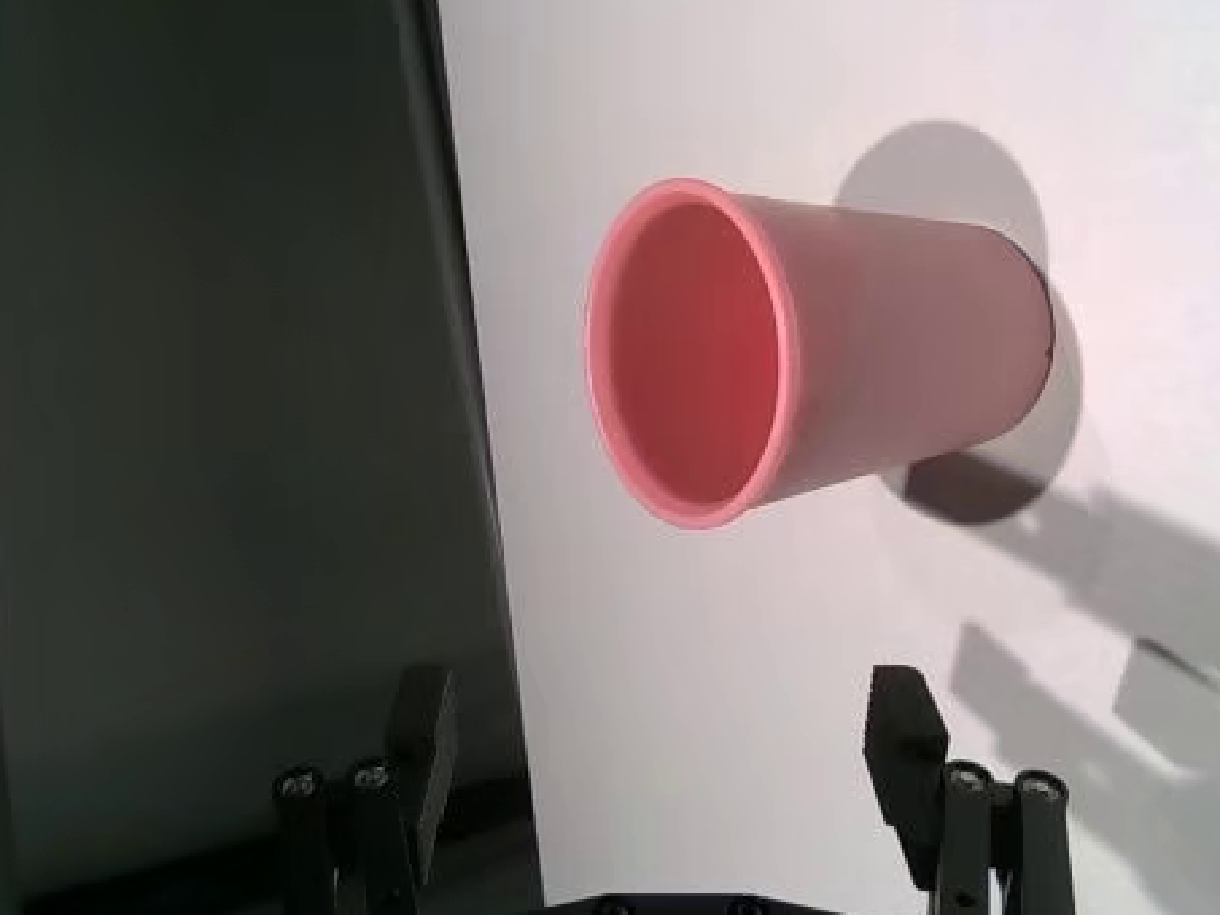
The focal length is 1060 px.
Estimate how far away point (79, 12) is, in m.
0.886
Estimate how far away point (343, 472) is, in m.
0.897
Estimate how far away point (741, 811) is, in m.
0.333
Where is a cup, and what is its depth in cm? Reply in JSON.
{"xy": [741, 364], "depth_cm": 23.8}
